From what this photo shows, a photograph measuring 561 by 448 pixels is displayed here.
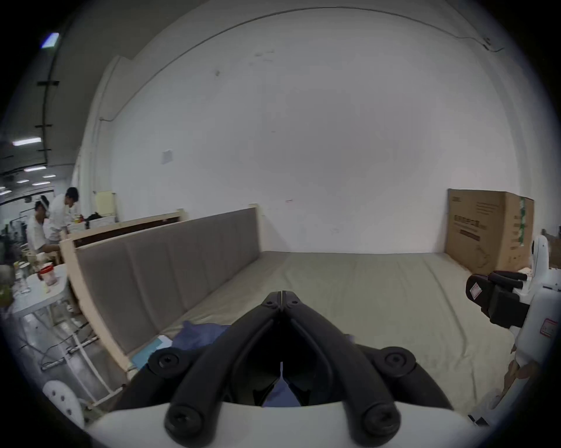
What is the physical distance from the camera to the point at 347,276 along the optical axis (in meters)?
0.792

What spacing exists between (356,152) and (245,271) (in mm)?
1059

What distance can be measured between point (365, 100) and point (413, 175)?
64.2cm

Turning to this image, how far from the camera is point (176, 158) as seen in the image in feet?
4.680

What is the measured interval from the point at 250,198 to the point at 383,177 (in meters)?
0.994

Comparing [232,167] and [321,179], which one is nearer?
[321,179]

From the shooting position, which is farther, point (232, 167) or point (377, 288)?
point (232, 167)

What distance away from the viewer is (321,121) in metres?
1.015

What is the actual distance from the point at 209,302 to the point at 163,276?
0.247 meters

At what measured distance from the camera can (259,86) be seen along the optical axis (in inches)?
42.03

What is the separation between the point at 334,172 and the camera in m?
1.067

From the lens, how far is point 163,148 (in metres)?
1.469

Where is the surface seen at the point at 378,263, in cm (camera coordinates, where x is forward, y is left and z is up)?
(89.5, -60.5, -23.9)

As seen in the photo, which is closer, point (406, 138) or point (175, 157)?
point (406, 138)

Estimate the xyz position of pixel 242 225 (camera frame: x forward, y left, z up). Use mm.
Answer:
(1011, 235, -1)

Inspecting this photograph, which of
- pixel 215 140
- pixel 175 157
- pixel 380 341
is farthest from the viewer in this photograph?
pixel 175 157

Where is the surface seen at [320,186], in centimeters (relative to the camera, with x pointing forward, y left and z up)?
(111.2, -27.7, 26.9)

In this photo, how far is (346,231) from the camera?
111.6 centimetres

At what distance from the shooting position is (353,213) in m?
1.080

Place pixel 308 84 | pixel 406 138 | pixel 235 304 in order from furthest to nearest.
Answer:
pixel 308 84
pixel 406 138
pixel 235 304

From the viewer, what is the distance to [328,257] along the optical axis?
42.19 inches

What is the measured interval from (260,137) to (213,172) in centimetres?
51.1

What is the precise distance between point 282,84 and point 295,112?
311 mm
